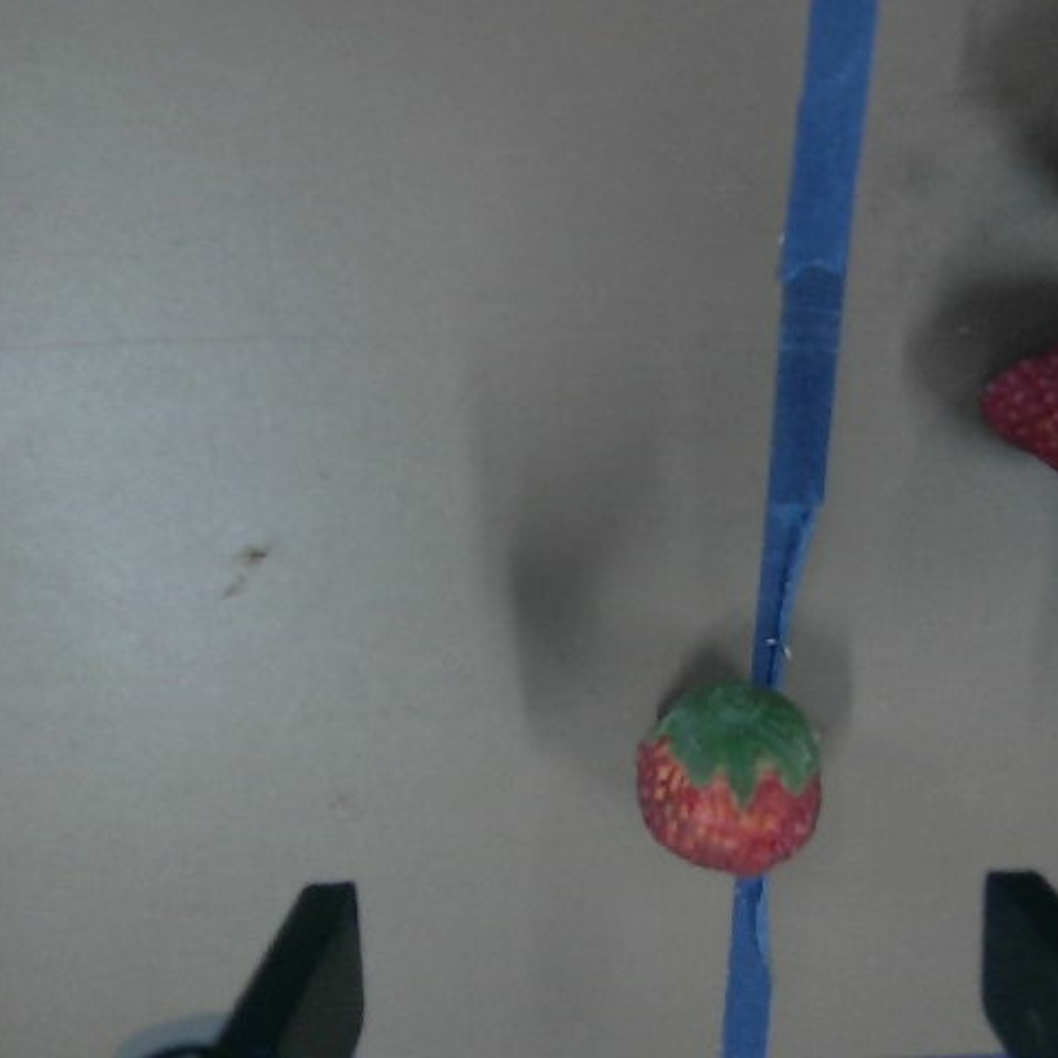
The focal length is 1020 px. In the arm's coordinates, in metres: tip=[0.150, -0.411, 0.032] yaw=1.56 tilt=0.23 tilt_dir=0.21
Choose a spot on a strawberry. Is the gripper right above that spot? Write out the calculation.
Strawberry: at (728, 761)
Where the gripper would land: (655, 848)
Gap right in the picture ≈ 0.012 m
Gap up in the picture ≈ 0.017 m
Picture right, in the arm's axes = (cos(yaw), sin(yaw)) = (cos(1.56), sin(1.56)) = (0.011, 1.000)
Picture up, in the arm's axes = (-sin(yaw), cos(yaw)) = (-1.000, 0.011)
Move = gap right * picture right + gap up * picture up = 0.012 * (0.011, 1.000) + 0.017 * (-1.000, 0.011) = (-0.017, 0.012) m
Target = tip + move = (0.150, -0.411) + (-0.017, 0.012) = (0.133, -0.399) m
Length of the move = sqrt((-0.017)^2 + 0.012^2) = 0.021 m
Lined up (within 0.02 m)? 0.021 >= 0.02, so no
